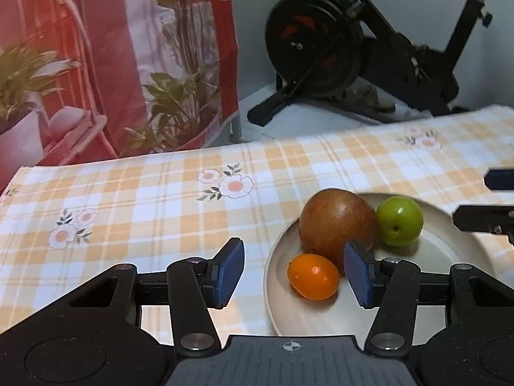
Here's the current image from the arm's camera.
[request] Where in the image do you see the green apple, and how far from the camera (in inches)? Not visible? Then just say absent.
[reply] [399, 221], 10.5 inches
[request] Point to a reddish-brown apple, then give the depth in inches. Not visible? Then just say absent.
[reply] [336, 224], 9.8 inches
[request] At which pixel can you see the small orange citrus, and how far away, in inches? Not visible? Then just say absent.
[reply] [312, 275], 9.2 inches
